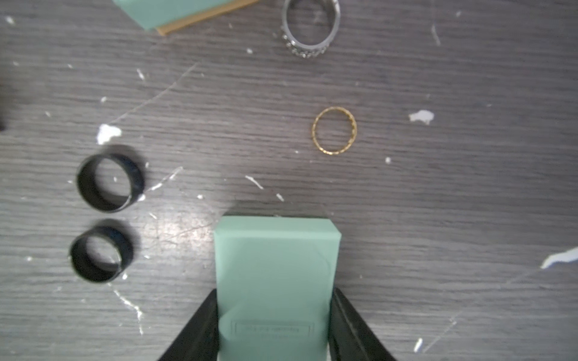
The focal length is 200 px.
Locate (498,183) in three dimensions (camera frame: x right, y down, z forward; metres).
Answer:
(0.101, 0.001, 0.093)

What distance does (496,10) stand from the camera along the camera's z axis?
0.262 ft

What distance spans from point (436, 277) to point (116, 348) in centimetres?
16.7

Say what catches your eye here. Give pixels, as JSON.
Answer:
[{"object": "silver stone-set ring", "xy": [311, 28]}, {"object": "thin gold ring", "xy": [334, 130]}, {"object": "wide black band", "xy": [109, 177]}, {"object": "mint-green cardboard box", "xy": [275, 265]}]

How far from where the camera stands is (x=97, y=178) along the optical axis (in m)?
0.088

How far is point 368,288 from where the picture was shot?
0.333ft

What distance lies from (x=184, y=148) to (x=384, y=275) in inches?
4.31

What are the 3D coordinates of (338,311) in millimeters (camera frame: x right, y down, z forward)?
(23, 46, 77)

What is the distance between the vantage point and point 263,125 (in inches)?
3.37

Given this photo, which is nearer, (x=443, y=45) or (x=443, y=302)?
(x=443, y=45)

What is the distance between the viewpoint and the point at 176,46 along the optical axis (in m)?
0.079

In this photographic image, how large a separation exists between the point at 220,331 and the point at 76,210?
81 millimetres

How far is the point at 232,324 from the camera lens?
0.075 m

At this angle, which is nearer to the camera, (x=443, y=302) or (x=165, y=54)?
(x=165, y=54)

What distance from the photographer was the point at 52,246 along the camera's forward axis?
9.3 centimetres

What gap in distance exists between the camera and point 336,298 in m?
0.083

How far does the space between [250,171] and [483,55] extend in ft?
0.350

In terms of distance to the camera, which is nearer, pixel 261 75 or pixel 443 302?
pixel 261 75
